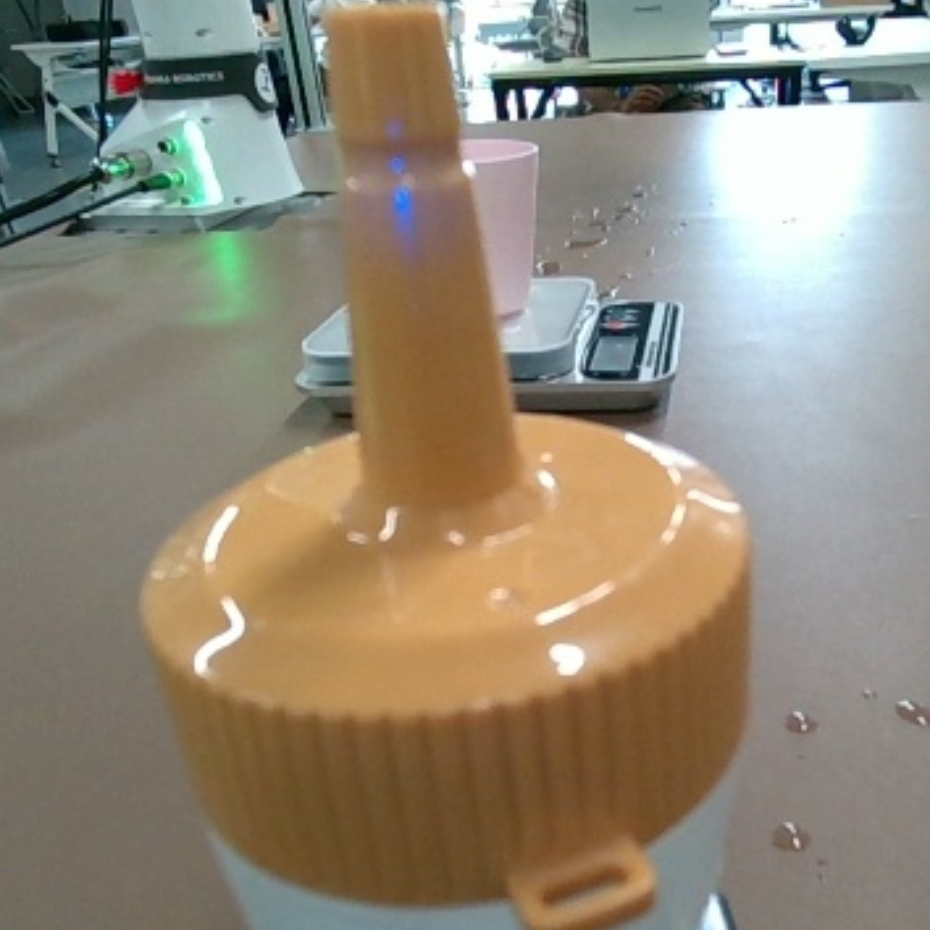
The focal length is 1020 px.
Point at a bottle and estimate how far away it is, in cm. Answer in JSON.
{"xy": [461, 731], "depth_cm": 8.2}
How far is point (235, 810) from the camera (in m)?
0.090
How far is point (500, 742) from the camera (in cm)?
8.3
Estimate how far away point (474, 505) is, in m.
0.093
